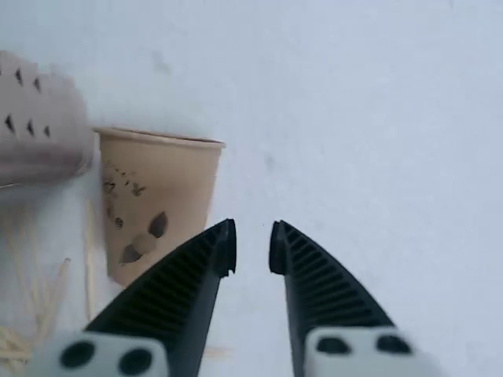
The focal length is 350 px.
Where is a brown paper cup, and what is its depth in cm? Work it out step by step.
Location: (158, 174)
Endpoints: (104, 207), (211, 198)
Size in pixels = √((211 - 104)² + (207 - 198)²) = 107 px
Real size ≈ 5.8 cm
Depth = focal length · real size / size in pixels = 350 · 5.8 / 107 = 19.0 cm
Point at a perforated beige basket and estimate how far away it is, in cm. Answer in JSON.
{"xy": [45, 133], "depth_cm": 20.1}
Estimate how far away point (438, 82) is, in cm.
24.7
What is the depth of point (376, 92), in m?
0.25
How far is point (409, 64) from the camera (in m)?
0.25
